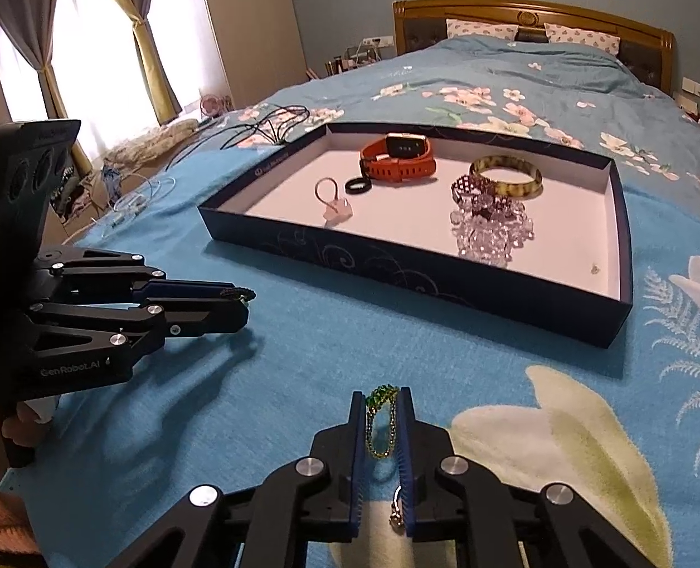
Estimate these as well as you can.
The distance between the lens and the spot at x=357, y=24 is 2074 mm.
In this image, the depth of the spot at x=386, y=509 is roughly 105 mm.
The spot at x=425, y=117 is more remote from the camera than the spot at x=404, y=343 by 379 mm.
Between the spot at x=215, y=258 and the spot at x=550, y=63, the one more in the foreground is the spot at x=215, y=258.
